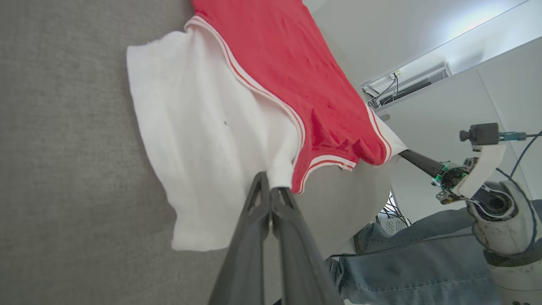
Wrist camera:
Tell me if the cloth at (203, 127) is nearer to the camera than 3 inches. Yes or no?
no
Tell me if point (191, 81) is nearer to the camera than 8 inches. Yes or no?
yes
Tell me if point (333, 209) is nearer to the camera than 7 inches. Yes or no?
no
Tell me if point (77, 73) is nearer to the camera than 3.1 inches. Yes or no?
no
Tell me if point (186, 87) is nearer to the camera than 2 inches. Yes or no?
no
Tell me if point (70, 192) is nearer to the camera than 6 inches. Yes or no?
yes
